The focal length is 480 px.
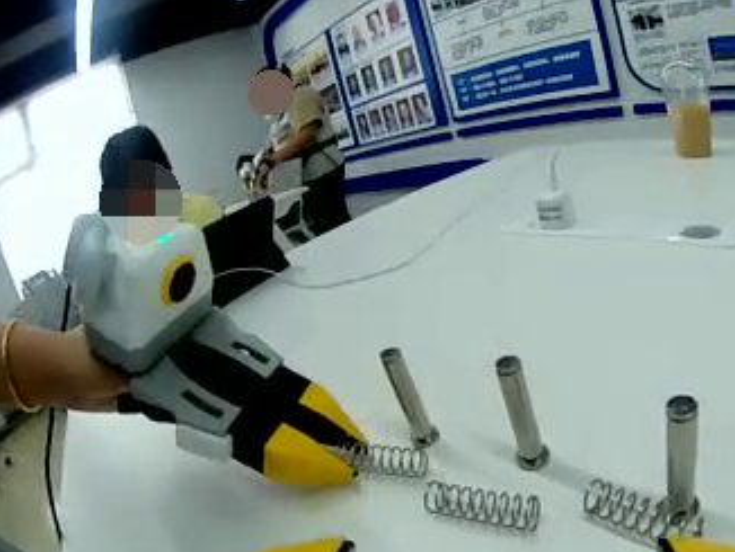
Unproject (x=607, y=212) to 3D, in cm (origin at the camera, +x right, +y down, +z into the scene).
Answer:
(28.1, -8.1, 51.0)

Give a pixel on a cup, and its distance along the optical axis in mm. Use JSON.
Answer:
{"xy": [693, 113], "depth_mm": 620}

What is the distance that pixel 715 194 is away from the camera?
0.457 metres

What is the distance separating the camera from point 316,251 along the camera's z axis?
2.660 ft

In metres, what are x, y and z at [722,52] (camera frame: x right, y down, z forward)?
(1.406, -1.027, 1.440)

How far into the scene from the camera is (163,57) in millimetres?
4207

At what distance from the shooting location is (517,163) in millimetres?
1032

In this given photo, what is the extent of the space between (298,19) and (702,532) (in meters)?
4.623

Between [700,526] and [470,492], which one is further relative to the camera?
[470,492]

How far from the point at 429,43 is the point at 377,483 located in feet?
10.159

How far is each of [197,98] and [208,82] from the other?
0.686 ft

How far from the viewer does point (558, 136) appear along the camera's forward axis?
2.398 meters

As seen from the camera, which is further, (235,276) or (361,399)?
(235,276)

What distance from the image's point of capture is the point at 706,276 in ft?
0.976

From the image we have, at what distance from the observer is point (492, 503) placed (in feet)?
0.598

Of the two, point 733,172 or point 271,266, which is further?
point 271,266

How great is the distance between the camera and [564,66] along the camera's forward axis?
215.2cm

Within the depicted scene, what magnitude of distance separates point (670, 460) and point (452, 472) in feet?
0.378
